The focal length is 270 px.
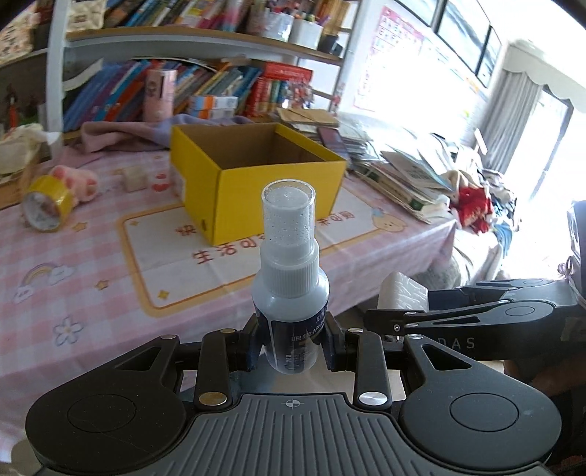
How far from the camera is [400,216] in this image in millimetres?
604

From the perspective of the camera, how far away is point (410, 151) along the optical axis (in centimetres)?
150.1

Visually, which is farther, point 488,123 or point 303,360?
point 488,123

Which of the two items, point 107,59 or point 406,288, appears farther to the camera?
point 107,59

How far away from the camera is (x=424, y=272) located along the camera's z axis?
83.6cm

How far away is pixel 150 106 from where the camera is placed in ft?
1.907

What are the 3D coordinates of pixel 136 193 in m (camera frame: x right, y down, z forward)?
(-0.287, -0.107, 0.429)

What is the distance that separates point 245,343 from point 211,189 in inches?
10.68

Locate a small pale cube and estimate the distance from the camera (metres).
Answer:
(132, 178), 0.417 metres

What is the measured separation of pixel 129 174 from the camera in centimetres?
42.2

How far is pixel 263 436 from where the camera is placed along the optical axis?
1.88 inches

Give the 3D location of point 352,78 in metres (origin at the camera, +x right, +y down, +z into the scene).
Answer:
(0.312, -0.941, 1.246)

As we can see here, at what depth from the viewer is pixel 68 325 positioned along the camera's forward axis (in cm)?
21.5

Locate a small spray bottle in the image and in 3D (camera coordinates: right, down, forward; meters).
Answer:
(289, 278), at (-0.002, 0.009, 0.092)

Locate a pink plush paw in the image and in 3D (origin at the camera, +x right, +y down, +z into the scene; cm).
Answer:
(78, 181), at (-35.4, -11.7, 33.4)

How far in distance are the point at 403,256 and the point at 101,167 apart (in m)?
0.698

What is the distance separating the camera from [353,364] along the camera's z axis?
0.095 m

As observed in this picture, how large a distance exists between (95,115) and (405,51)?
5.616ft

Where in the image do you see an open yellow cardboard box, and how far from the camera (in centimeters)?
(244, 198), 35.1 centimeters

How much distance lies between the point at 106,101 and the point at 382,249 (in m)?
0.798

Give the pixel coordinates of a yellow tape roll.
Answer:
(45,203)

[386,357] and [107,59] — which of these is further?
[107,59]
